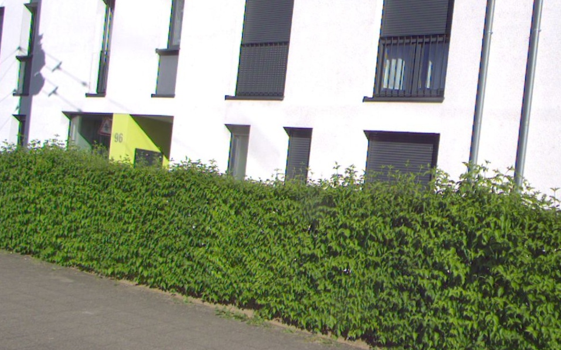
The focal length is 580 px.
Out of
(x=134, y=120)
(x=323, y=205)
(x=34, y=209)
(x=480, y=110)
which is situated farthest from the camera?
(x=134, y=120)

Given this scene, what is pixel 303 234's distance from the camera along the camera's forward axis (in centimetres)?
595

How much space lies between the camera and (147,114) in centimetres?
1336

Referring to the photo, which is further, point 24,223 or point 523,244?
point 24,223

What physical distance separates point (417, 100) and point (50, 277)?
18.6 feet

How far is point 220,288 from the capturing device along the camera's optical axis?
263 inches

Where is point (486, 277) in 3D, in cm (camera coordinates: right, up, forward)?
(170, -82, 457)

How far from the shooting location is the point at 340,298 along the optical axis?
18.6 ft

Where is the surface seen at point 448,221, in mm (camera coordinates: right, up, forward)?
(1426, -377, 4740)

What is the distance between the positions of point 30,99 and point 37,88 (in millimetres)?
381

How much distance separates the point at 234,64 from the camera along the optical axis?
39.2ft

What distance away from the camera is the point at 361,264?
214 inches

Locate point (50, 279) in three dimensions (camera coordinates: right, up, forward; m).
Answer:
(-2.78, -1.26, 7.69)

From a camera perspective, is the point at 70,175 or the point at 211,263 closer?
the point at 211,263

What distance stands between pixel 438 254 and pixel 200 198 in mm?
3069

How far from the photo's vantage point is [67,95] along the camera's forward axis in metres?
15.4

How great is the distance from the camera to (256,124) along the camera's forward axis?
37.1 ft

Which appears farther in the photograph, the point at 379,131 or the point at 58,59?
the point at 58,59

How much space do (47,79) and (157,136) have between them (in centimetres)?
364

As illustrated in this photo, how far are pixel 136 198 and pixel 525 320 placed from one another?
5.04 meters

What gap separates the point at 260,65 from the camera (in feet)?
38.4

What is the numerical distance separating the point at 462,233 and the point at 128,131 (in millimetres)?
10394

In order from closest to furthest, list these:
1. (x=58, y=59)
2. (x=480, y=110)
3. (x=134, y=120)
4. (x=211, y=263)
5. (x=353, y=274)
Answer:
(x=353, y=274) → (x=211, y=263) → (x=480, y=110) → (x=134, y=120) → (x=58, y=59)
